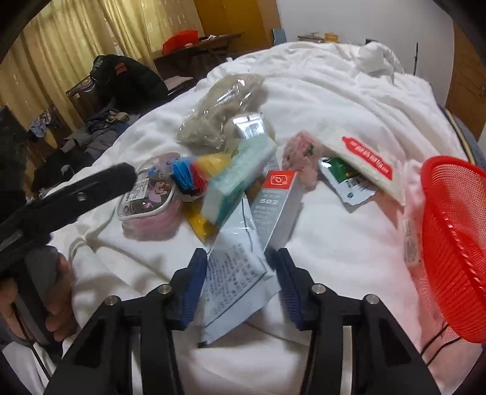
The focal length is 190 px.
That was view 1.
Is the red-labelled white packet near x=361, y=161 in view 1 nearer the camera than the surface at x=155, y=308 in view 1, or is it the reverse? surface at x=155, y=308 in view 1
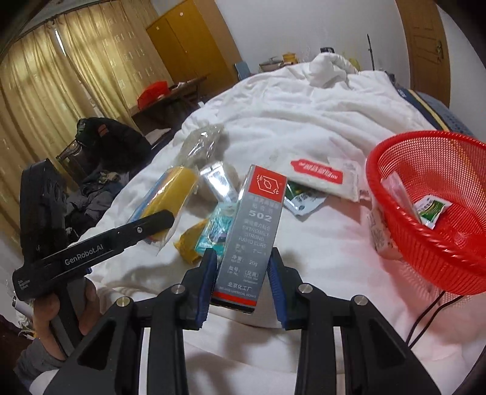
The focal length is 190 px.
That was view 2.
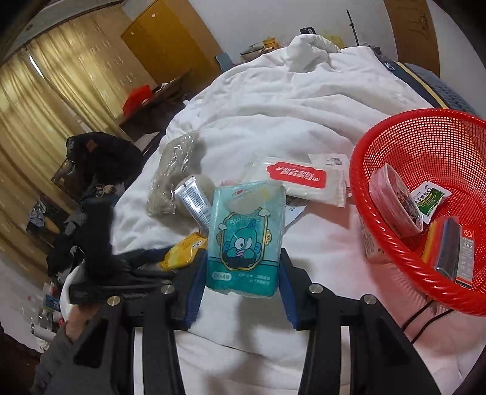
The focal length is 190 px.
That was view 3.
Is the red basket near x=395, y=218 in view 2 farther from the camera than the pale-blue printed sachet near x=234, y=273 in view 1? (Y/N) Y
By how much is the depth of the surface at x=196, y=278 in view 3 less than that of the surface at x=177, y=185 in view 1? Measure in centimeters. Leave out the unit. 7.3
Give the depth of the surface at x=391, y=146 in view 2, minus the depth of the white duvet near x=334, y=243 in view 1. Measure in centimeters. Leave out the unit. 9.2
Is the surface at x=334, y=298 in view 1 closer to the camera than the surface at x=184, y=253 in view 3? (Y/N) Y
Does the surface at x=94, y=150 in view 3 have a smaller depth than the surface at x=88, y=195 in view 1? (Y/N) N
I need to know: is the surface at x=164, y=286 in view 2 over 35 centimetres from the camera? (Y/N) N
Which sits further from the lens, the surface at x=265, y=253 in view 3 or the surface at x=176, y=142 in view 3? surface at x=176, y=142 in view 3
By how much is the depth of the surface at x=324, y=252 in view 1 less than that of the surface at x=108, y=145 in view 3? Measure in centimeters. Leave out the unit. 92.3
